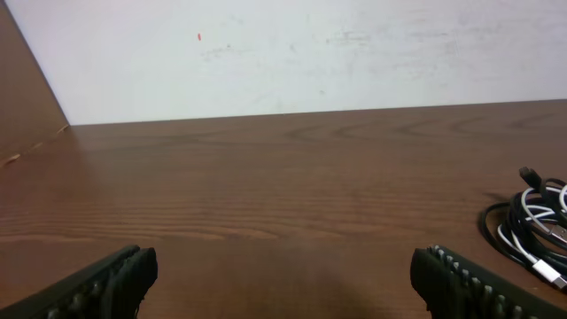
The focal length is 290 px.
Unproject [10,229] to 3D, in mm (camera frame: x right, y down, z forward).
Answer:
(-350, 88, 362)

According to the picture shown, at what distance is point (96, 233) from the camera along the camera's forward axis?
0.34 m

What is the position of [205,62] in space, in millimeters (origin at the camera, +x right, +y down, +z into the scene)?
(-158, -192, 567)

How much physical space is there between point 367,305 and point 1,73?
69.9cm

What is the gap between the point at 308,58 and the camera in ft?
1.82

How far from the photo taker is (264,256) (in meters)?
0.30

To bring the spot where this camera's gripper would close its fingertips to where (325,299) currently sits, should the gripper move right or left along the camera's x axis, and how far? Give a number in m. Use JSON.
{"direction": "right", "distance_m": 0.036}

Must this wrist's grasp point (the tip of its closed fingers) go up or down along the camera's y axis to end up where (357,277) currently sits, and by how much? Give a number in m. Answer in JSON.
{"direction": "down", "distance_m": 0.077}

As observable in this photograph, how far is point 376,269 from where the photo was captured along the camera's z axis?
0.902 feet

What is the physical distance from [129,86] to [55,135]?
19.5 cm

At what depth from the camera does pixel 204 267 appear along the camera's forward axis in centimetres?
29.3

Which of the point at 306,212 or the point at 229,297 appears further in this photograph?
the point at 306,212

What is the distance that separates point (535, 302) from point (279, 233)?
275 millimetres

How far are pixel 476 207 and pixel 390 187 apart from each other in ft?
0.32

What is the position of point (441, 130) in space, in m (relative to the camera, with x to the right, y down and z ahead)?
(0.271, -0.051, 0.497)

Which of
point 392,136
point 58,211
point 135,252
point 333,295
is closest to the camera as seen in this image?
point 135,252

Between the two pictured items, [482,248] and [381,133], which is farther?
[381,133]

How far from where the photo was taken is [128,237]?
0.34 metres

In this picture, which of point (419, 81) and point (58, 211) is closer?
point (58, 211)

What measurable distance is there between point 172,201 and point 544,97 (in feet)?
2.38

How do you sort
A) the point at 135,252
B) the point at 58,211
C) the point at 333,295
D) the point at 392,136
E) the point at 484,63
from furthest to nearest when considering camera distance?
the point at 484,63
the point at 392,136
the point at 58,211
the point at 333,295
the point at 135,252

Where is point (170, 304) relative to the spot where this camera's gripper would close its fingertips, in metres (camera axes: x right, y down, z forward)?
(-0.104, 0.098, 0.165)

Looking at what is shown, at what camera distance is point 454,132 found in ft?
1.60

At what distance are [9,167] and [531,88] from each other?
99.0cm

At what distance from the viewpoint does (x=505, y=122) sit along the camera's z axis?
0.51 m

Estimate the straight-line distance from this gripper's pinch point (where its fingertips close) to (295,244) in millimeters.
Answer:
222

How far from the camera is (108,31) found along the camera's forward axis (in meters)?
0.54
